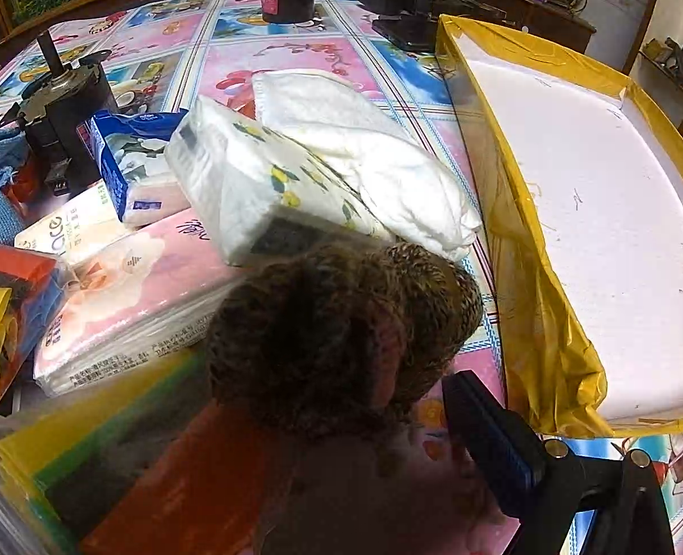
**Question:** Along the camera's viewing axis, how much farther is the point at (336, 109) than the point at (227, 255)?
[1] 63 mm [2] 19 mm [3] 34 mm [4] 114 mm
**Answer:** 1

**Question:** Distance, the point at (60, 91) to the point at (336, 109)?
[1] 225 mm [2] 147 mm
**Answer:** 2

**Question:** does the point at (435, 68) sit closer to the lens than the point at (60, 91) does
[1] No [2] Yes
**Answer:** 1

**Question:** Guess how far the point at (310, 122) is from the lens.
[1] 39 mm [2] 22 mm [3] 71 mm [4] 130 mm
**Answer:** 4

